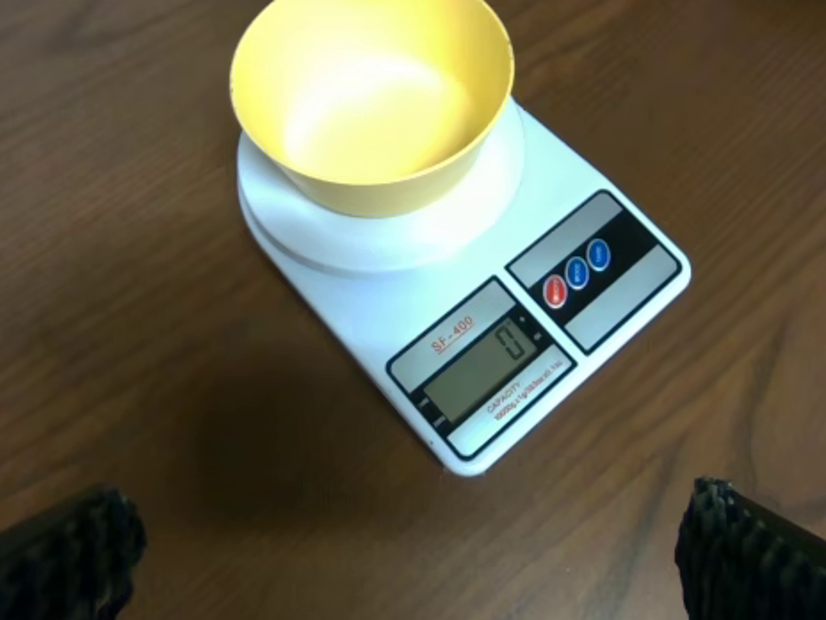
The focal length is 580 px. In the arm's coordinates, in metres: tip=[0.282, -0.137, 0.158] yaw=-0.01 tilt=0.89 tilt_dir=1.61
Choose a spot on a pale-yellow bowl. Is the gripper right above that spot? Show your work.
Pale-yellow bowl: pixel (371, 75)
Where the gripper would land: (432, 559)
Error right in the picture ≈ -0.028 m
Error up in the picture ≈ 0.222 m
Picture right, in the arm's axes = (cos(yaw), sin(yaw)) = (cos(-0.01), sin(-0.01)) = (1.000, -0.010)
Picture up, in the arm's axes = (-sin(yaw), cos(yaw)) = (0.010, 1.000)
Move = error right * picture right + error up * picture up = -0.028 * (1.000, -0.010) + 0.222 * (0.010, 1.000) = (-0.026, 0.222) m
Goal = tip + move = (0.282, -0.137) + (-0.026, 0.222) = (0.256, 0.085) m
Distance to move = sqrt((-0.026)^2 + 0.222^2) = 0.224 m
Lined up (within 0.02 m)? 0.224 >= 0.02, so no
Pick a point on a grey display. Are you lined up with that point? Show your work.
Grey display: pixel (502, 351)
Where the gripper would land: (432, 559)
Error right in the picture ≈ 0.032 m
Error up in the picture ≈ 0.085 m
Picture right, in the arm's axes = (cos(yaw), sin(yaw)) = (cos(-0.01), sin(-0.01)) = (1.000, -0.010)
Picture up, in the arm's axes = (-sin(yaw), cos(yaw)) = (0.010, 1.000)
Move = error right * picture right + error up * picture up = 0.032 * (1.000, -0.010) + 0.085 * (0.010, 1.000) = (0.033, 0.085) m
Goal = tip + move = (0.282, -0.137) + (0.033, 0.085) = (0.315, -0.052) m
Distance to move = sqrt(0.033^2 + 0.085^2) = 0.091 m
Lined up (within 0.02 m)? 0.091 >= 0.02, so no
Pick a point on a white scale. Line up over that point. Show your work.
White scale: pixel (483, 293)
Where the gripper would land: (432, 559)
Error right in the picture ≈ 0.024 m
Error up in the picture ≈ 0.112 m
Picture right, in the arm's axes = (cos(yaw), sin(yaw)) = (cos(-0.01), sin(-0.01)) = (1.000, -0.010)
Picture up, in the arm's axes = (-sin(yaw), cos(yaw)) = (0.010, 1.000)
Move = error right * picture right + error up * picture up = 0.024 * (1.000, -0.010) + 0.112 * (0.010, 1.000) = (0.025, 0.112) m
Goal = tip + move = (0.282, -0.137) + (0.025, 0.112) = (0.307, -0.025) m
Distance to move = sqrt(0.025^2 + 0.112^2) = 0.115 m
Lined up already (within 0.02 m)? 0.115 >= 0.02, so no
